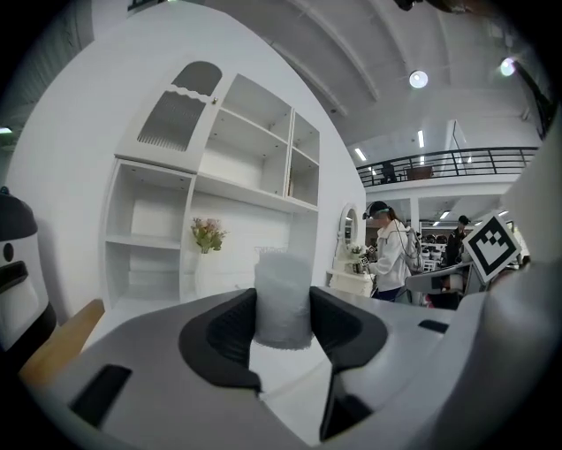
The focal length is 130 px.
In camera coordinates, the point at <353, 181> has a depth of 1.914 m.
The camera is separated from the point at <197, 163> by 0.391 m.
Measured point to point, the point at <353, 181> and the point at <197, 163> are 2.142 m apart.
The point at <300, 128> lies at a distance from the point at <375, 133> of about 5.096 m.
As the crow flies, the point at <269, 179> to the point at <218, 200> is 0.309 m.
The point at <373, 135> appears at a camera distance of 3.780 m.
